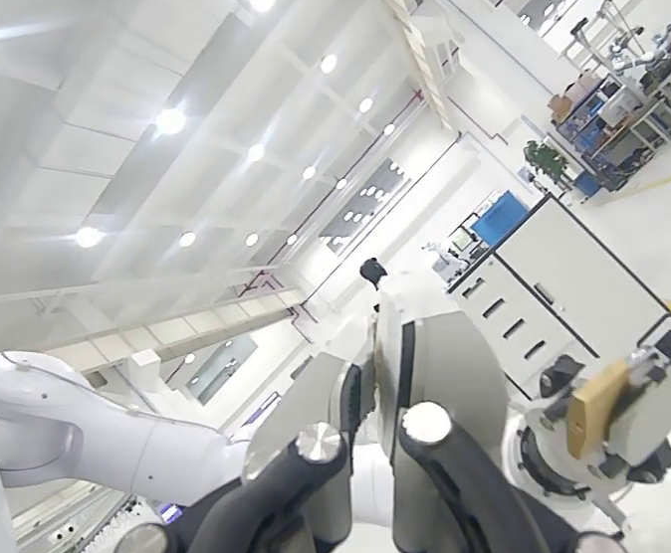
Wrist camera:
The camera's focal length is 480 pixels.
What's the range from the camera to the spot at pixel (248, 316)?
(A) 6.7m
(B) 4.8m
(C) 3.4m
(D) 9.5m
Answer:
A
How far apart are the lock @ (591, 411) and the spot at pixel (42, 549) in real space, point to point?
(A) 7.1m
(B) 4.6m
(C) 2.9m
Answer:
A
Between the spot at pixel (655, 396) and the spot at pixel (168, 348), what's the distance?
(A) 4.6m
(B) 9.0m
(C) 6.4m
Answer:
C
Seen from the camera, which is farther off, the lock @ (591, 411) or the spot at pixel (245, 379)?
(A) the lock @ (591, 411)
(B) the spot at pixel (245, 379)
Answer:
B
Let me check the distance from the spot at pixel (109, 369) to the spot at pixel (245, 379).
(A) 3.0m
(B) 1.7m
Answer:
B
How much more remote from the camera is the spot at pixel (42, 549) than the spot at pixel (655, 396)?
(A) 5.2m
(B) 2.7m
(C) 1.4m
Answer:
A
